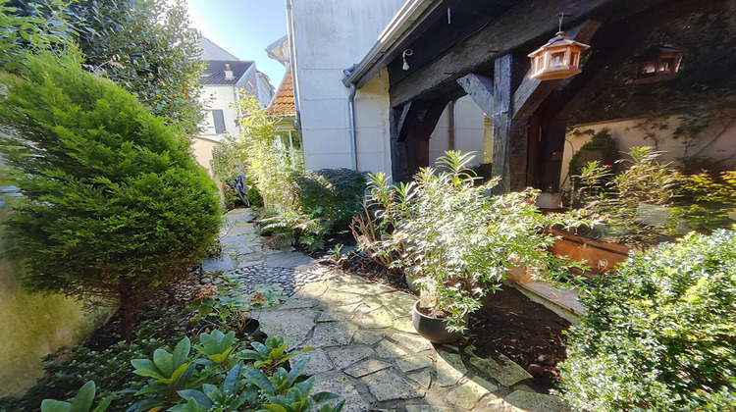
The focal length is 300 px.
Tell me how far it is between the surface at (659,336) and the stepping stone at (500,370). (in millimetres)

760 mm

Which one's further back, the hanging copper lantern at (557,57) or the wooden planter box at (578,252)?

the wooden planter box

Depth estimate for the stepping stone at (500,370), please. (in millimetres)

1611 mm

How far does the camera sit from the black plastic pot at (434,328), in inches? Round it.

70 in

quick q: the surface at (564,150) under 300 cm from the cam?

yep

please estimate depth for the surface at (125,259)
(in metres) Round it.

1.43 m

